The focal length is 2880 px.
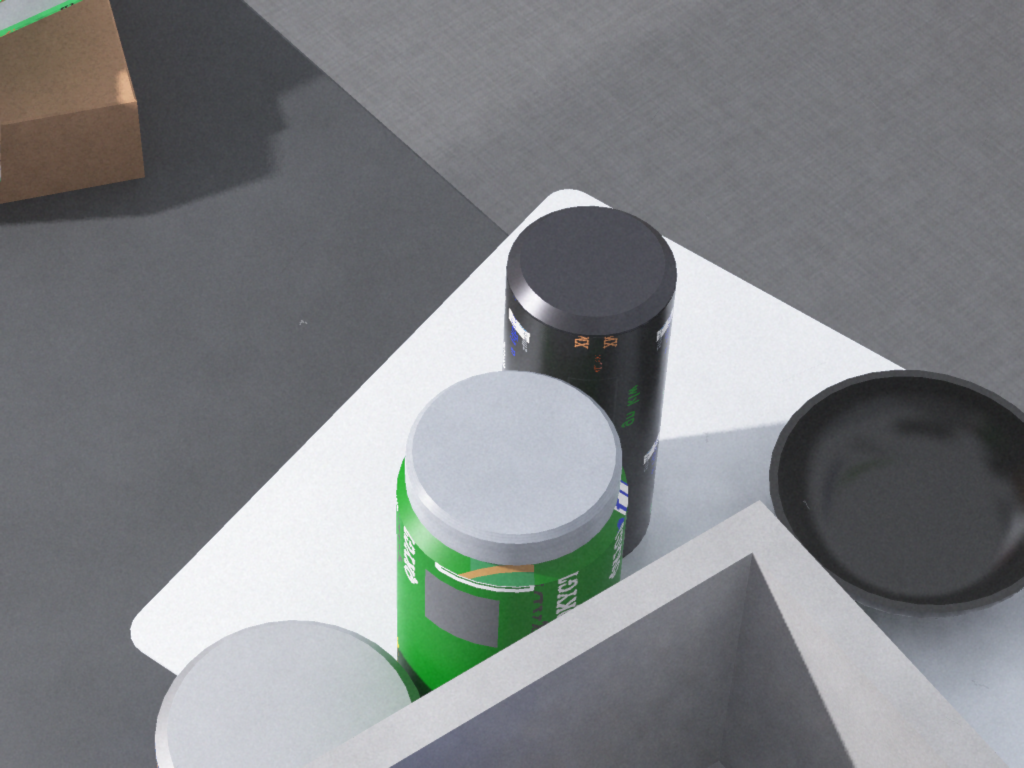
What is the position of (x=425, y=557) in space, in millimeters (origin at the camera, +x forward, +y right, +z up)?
(863, -26, -52)

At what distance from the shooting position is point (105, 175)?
1082 millimetres

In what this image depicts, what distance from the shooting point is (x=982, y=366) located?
216.9 cm

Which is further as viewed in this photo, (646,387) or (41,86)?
(41,86)

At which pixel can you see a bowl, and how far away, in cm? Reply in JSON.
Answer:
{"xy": [907, 491], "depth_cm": 100.1}

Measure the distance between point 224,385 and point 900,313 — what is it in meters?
1.238

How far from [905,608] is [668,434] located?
11.9 cm

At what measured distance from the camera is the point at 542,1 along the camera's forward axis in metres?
2.400

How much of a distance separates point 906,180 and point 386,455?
4.388 ft

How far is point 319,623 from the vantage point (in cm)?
92.6

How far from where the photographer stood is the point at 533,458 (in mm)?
860

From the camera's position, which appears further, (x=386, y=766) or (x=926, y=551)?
(x=926, y=551)

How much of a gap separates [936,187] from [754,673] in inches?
56.99

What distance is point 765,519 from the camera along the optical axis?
2.785ft

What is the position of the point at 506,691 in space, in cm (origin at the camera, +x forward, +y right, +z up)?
(80.9, -0.2, -8.6)

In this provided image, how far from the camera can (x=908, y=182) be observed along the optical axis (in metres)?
2.284

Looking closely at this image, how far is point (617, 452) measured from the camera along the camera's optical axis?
863 millimetres
